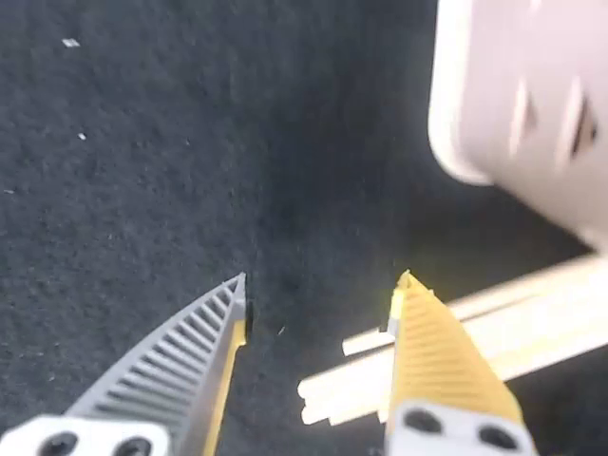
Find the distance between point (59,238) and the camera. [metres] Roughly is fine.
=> Looks like 0.14 m.
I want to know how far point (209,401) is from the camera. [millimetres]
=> The camera is 89 mm from point (209,401).
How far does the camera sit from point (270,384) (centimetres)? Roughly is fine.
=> 15 cm.
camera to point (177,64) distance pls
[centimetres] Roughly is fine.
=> Around 12 cm.
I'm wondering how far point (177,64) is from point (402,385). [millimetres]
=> Approximately 101 mm.
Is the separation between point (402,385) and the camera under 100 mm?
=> Yes.
